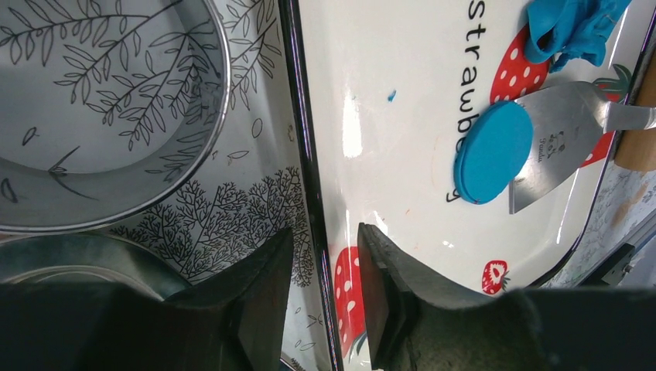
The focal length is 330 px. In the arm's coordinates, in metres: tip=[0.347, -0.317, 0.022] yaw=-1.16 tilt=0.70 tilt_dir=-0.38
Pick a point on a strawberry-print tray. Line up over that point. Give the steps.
Strawberry-print tray: pixel (413, 62)
Going straight down, the gripper lands at: (322, 228)
Error right in the image ≈ 0.047 m
Error up in the image ≈ 0.070 m
Image right, in the arm's axes = (cos(yaw), sin(yaw)) = (cos(-1.16), sin(-1.16)) = (0.399, -0.917)
Image up, in the arm's axes = (-sin(yaw), cos(yaw)) = (0.917, 0.399)
Move = error right × image right + error up × image up = 0.047 × (0.399, -0.917) + 0.070 × (0.917, 0.399) = (0.083, -0.015) m
New position = tip + move = (0.347, -0.317) + (0.083, -0.015) = (0.430, -0.332) m
Length of the move = √(0.083² + (-0.015)²) = 0.084 m
Lined up already (within 0.02 m)? 0.084 ≥ 0.02, so no
